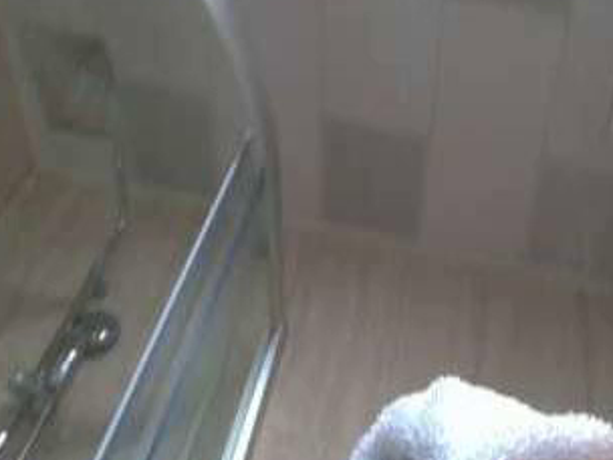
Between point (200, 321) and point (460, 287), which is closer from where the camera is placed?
point (200, 321)

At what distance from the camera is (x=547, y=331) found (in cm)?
170.7

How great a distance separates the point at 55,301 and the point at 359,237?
0.820 meters

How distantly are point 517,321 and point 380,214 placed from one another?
1.474ft

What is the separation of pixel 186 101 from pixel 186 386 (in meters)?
0.856

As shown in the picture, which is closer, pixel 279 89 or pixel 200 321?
pixel 200 321

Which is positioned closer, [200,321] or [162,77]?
[200,321]

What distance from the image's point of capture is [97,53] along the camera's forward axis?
5.093 feet

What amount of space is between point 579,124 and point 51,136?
4.936 feet

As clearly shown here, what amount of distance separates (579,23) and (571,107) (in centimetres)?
16.8

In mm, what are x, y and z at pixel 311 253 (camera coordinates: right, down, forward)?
(21, 51, 1907)

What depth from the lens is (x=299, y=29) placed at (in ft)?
5.554

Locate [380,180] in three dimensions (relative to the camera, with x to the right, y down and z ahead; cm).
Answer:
(21.1, -10.3, 182.7)

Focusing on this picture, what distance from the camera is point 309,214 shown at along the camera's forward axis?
1.941m

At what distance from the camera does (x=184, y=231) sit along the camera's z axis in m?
1.948

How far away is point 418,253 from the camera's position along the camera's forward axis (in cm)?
189.9

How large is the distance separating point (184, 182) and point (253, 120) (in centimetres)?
67.9

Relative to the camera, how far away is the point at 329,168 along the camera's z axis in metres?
1.853

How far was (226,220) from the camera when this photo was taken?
1.317 m

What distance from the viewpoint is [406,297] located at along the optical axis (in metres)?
1.787

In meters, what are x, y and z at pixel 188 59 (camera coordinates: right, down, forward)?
(-0.300, -0.333, 1.800)
